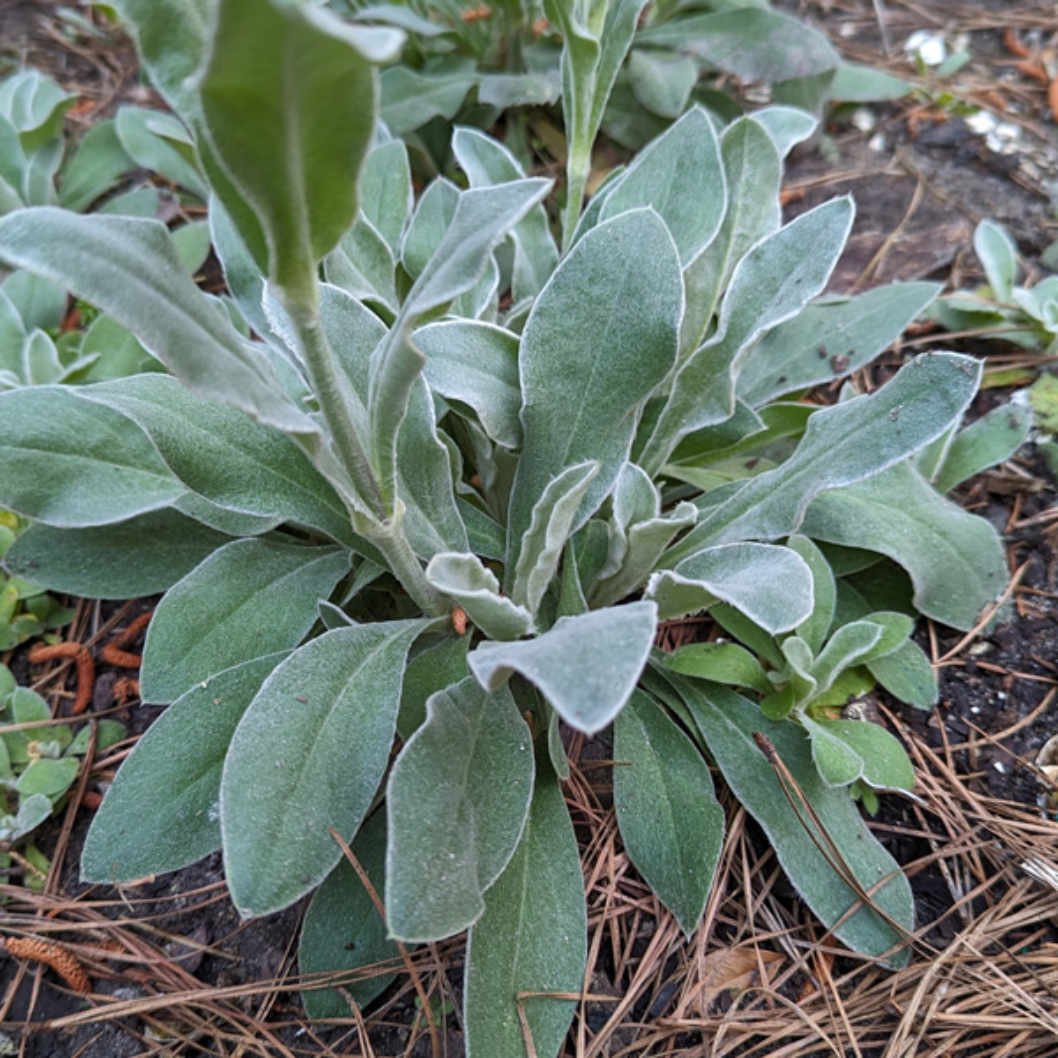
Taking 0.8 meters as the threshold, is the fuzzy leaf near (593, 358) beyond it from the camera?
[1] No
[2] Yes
[1]

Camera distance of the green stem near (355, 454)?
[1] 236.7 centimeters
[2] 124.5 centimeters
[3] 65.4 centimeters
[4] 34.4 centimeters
[4]

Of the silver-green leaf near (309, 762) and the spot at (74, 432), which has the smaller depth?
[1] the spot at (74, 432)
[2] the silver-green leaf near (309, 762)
[2]

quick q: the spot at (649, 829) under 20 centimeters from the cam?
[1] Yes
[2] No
[2]

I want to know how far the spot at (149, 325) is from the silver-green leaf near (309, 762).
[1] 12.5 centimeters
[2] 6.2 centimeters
[1]

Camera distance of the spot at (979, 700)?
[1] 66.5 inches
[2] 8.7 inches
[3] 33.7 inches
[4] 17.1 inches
[4]

